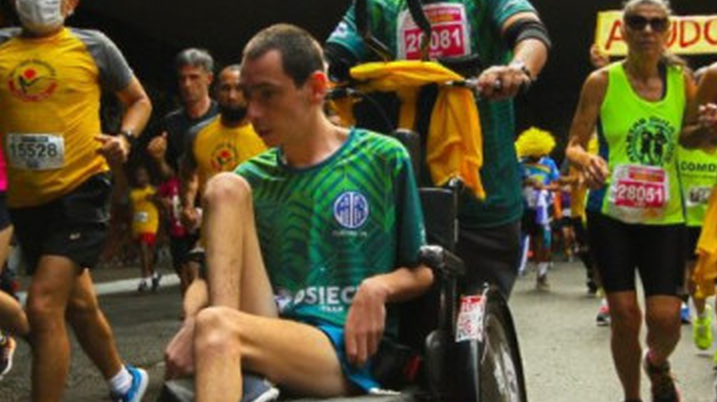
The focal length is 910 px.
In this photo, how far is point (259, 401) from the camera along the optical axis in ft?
6.68

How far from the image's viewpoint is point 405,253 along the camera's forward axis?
8.18ft

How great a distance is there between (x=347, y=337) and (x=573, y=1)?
880 inches

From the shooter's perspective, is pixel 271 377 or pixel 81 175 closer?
pixel 271 377

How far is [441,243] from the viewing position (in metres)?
2.71

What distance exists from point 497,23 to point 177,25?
18.2 meters

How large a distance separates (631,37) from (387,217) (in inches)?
106

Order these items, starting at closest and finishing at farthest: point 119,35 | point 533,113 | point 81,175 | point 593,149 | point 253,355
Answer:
point 253,355 → point 81,175 → point 593,149 → point 119,35 → point 533,113

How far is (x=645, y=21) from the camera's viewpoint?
4587 millimetres

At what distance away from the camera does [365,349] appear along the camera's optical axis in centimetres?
225

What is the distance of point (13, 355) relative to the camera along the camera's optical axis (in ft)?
23.3

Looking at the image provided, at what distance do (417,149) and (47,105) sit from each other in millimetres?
1934

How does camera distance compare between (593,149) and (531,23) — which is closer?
(531,23)

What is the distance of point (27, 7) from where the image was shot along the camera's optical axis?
157 inches

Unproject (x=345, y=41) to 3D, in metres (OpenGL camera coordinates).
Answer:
(-0.05, 0.62, -3.50)

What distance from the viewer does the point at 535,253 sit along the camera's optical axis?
13504 mm

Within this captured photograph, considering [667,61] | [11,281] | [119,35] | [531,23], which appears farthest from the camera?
[119,35]

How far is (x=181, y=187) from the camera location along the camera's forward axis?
690 cm

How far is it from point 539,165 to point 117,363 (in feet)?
32.9

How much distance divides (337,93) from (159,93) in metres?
19.7

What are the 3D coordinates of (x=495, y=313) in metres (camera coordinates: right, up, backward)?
(0.42, -0.34, -2.79)

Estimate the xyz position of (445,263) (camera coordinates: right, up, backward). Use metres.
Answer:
(0.23, -0.16, -2.41)

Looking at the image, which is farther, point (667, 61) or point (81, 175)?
point (667, 61)
